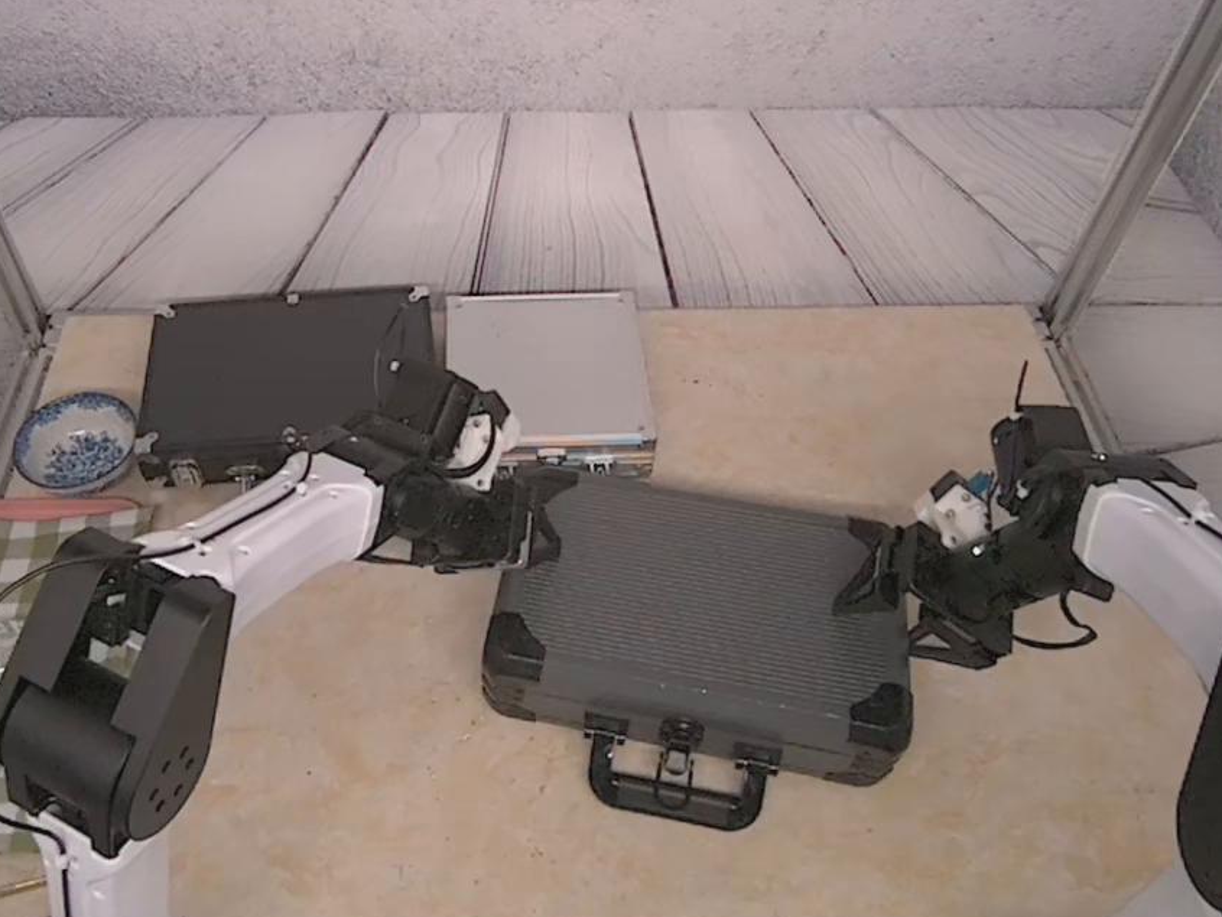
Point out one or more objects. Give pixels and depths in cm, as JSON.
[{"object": "black carbon poker case", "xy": [237, 377], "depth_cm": 111.7}, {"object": "large black poker case", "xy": [702, 647], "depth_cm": 86.7}, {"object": "small silver poker case", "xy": [577, 367], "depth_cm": 110.9}, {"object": "blue floral ceramic bowl", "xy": [80, 442], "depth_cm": 110.4}, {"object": "pink cutting board", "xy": [55, 506], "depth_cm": 105.9}]
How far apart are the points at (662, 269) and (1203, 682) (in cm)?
77.4
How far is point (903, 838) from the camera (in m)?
0.861
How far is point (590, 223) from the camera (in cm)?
118.2
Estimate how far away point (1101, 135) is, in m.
1.092
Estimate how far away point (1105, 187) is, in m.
1.136
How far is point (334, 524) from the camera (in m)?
0.647
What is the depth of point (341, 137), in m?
1.099
